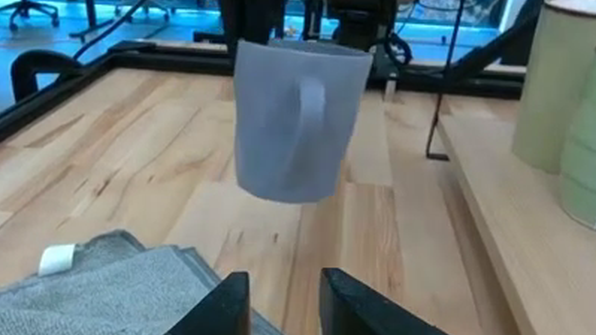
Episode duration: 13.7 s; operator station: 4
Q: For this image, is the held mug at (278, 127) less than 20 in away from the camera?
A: yes
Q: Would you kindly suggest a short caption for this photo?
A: Grey mug above a wooden tabletop
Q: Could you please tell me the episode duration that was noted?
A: 13.7 s
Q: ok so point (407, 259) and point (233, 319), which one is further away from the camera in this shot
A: point (407, 259)
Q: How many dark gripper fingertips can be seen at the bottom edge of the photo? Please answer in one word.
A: Two
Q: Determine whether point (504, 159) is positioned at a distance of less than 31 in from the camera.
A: yes
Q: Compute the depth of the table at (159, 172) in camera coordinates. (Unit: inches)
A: 17.8 in
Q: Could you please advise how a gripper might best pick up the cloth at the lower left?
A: Pinch a raised fold and lift
